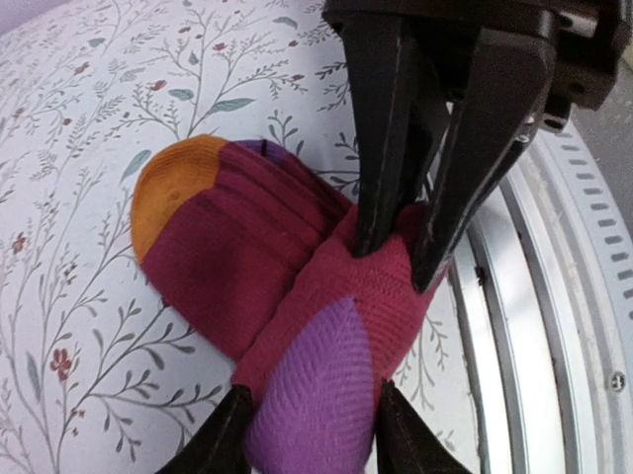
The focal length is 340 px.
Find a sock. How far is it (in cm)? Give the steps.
Location: (227, 226)
Edges: (166, 301), (267, 160)
Size in the image = √((267 − 166)² + (301 − 160)²) = 173 px
True size ≈ 7.2 cm
Depth = focal length × true size / size in the image = 340 × 7.2 / 173 = 14.2 cm
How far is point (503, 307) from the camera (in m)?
0.129
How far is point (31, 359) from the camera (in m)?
0.121
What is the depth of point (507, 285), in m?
0.134
